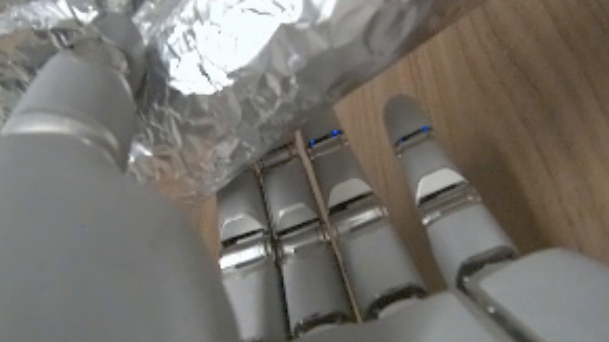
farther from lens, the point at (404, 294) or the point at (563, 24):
The point at (563, 24)
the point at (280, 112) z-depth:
112mm
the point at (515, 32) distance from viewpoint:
225mm
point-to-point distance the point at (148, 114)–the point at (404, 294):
71mm
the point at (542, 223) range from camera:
178mm
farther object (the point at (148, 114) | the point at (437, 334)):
The point at (148, 114)
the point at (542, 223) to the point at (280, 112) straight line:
117mm
